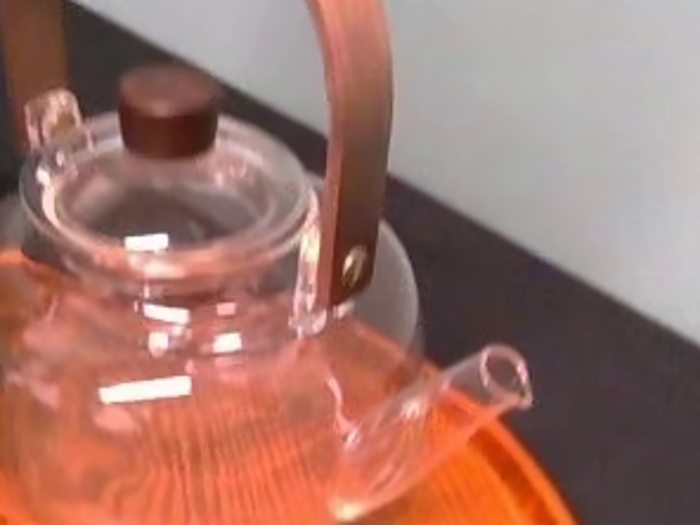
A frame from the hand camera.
Find the distance between point (72, 483) and the camera.
Options: 4.4 inches | 9.5 inches | 2.0 inches
9.5 inches
Find the distance between point (344, 76) and the camera.
Options: 8.0 inches | 4.0 inches
8.0 inches
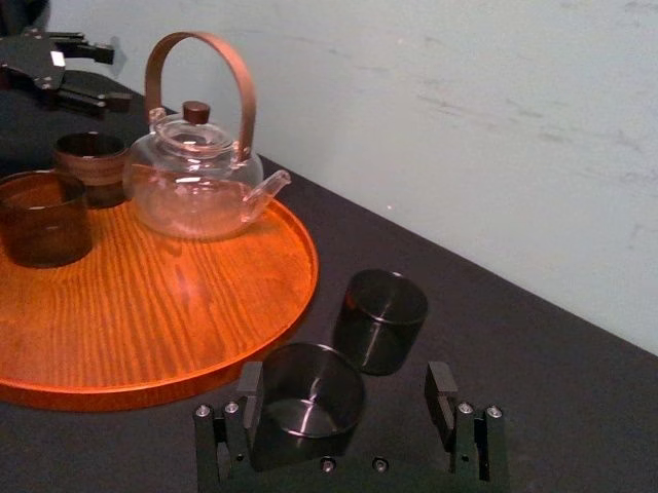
Find the distance between the tray seen at (154, 307) and the camera.
Options: 26.8 inches | 114.9 inches | 12.9 inches | 55.5 inches
12.9 inches
Find the distance between point (144, 36) and the camera.
Options: 51.0 inches | 90.0 inches | 28.9 inches | 16.4 inches
28.9 inches
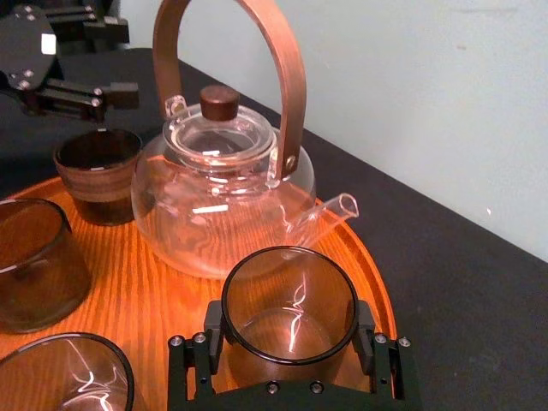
Find the distance between point (497, 80) and the camera.
Options: 20.5 inches | 11.4 inches | 6.3 inches
11.4 inches
Find the distance between the tray seen at (138, 292) and the camera.
Options: 2.1 inches | 9.7 inches | 4.5 inches | 20.6 inches
9.7 inches
